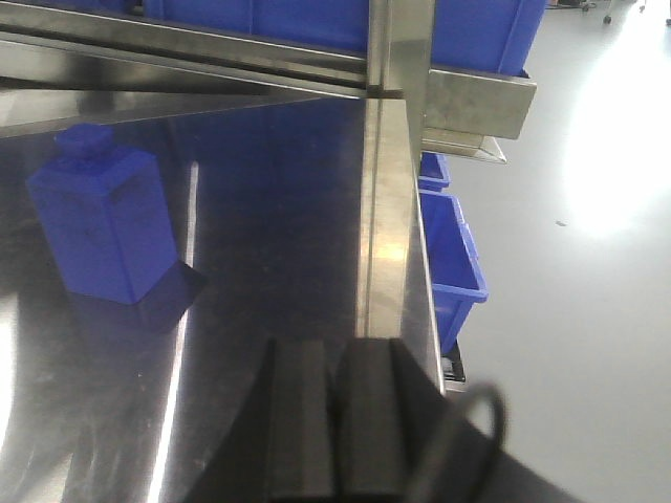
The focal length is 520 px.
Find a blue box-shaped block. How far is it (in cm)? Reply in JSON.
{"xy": [99, 199], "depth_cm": 24.4}
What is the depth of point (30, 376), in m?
0.241
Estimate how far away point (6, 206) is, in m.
0.365
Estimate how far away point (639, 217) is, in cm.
211.3
